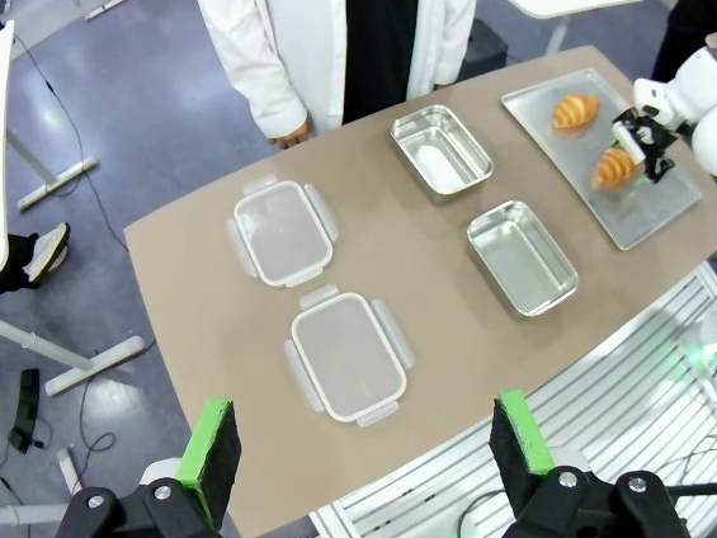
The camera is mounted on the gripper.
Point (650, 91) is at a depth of 63.7 cm.
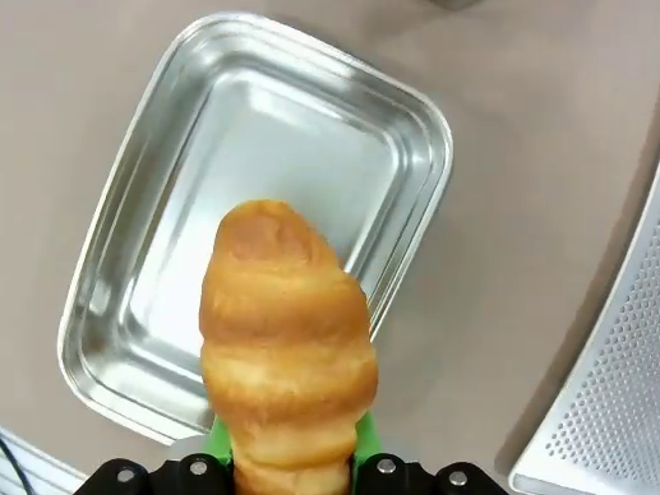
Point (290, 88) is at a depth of 21.9 cm.
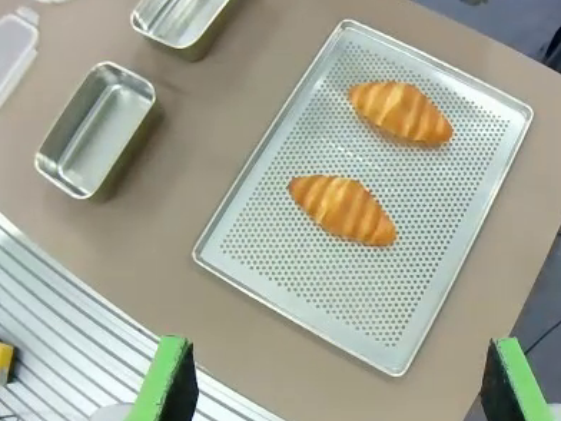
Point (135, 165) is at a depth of 71.9 cm.
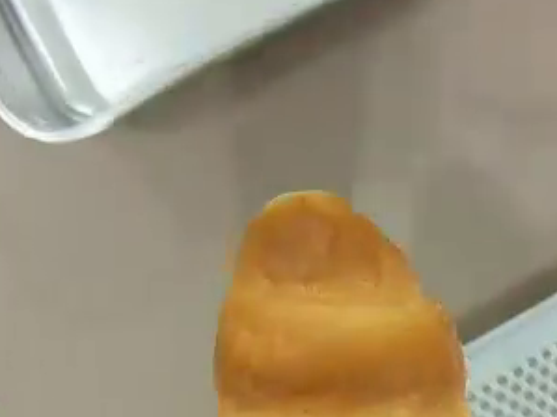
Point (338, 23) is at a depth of 27.1 cm.
